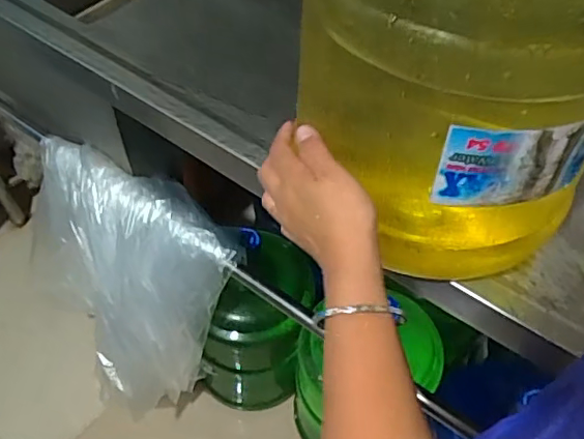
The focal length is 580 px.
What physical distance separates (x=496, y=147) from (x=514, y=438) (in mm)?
191

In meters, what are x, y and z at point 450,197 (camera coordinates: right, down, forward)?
(0.114, -0.016, 0.417)

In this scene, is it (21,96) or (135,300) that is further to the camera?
(21,96)

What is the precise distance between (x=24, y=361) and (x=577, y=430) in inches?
56.81

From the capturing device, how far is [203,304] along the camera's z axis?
0.923 meters

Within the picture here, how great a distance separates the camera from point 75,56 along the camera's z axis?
708 mm

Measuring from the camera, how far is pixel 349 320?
0.368 metres

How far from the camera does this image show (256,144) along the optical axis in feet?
2.019

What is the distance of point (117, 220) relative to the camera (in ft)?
3.060

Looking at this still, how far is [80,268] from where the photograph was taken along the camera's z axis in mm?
1127

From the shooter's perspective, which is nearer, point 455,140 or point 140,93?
point 455,140

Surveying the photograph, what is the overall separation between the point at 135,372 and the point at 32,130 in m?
0.478

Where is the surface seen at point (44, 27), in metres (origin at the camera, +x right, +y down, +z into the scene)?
(-0.313, -0.242, 0.736)

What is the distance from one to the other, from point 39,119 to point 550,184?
3.183 feet

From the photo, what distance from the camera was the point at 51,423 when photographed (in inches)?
52.49

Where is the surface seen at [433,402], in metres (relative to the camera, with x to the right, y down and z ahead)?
(0.180, 0.232, 0.742)

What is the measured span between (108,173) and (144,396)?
0.450 meters

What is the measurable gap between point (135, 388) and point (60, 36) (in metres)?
0.661

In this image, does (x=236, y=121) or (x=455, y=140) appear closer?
(x=455, y=140)

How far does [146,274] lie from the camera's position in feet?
3.110

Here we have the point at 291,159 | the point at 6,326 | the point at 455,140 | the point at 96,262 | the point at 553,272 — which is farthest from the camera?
the point at 6,326

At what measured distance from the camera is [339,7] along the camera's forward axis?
368 mm

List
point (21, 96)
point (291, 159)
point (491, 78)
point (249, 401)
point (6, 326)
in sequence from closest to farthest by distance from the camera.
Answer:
point (491, 78), point (291, 159), point (21, 96), point (249, 401), point (6, 326)
